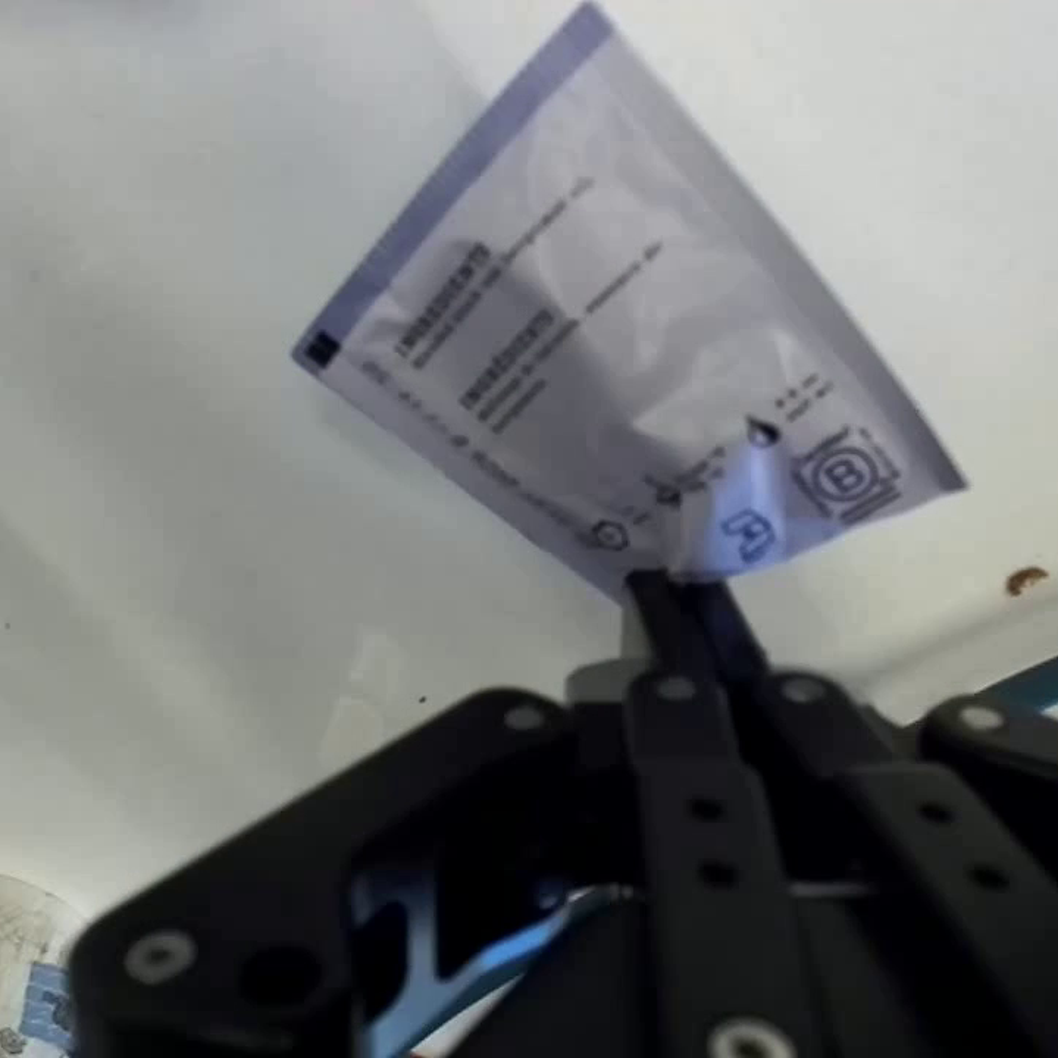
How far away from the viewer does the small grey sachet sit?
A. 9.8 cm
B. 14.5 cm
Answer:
B.
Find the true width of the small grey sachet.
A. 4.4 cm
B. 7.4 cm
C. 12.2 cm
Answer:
B.
